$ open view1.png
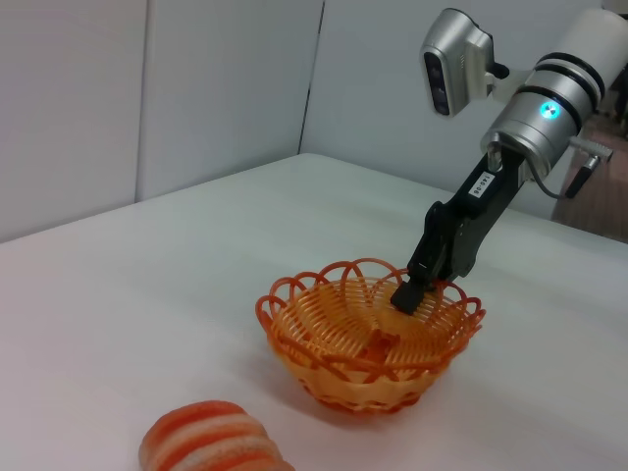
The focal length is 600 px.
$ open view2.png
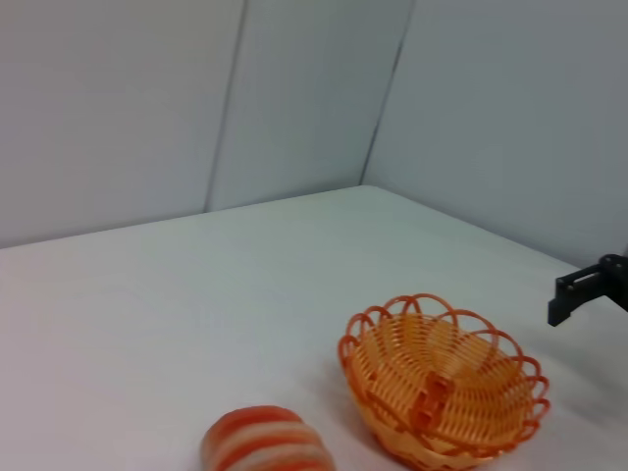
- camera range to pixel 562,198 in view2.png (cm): 79
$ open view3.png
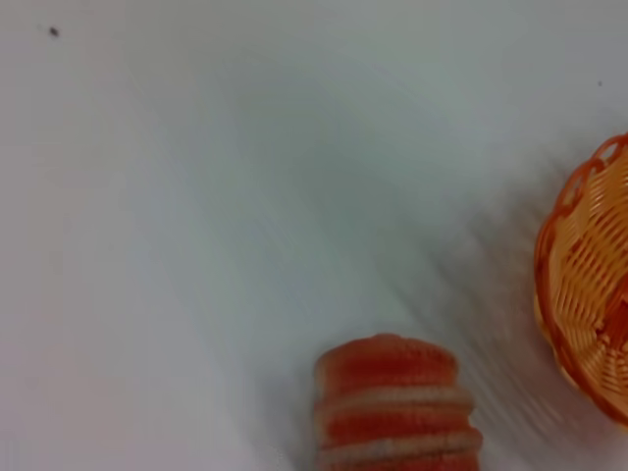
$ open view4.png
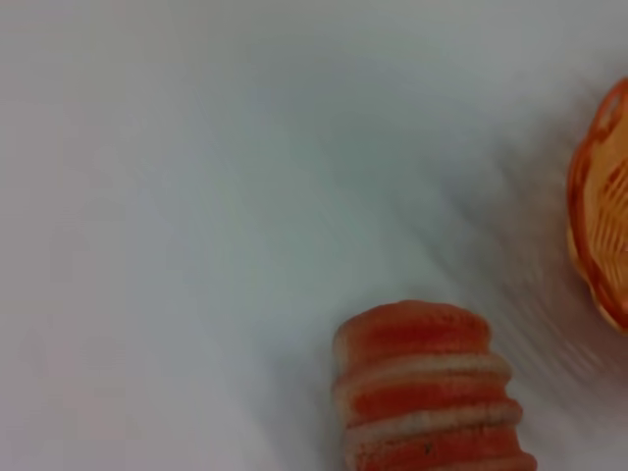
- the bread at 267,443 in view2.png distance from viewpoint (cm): 26
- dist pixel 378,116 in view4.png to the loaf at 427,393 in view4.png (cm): 13
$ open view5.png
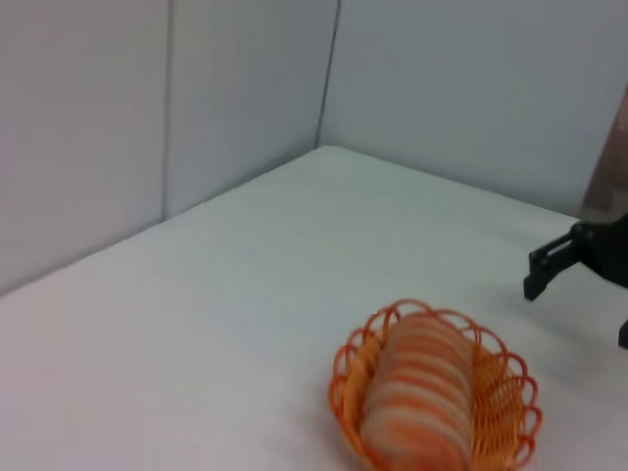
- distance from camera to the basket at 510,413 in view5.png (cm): 37
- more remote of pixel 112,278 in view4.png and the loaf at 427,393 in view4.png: pixel 112,278 in view4.png
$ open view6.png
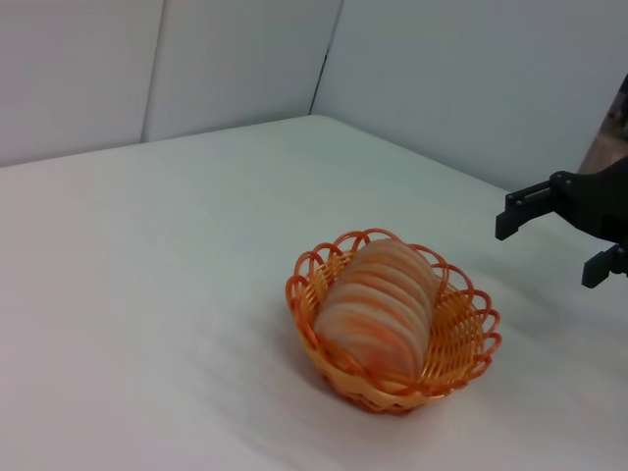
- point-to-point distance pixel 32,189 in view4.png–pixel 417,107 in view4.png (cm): 16
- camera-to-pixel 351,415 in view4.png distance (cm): 19
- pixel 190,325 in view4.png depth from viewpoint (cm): 22
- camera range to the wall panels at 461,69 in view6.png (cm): 78
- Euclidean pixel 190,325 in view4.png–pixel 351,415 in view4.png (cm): 7
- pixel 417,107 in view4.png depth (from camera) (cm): 27
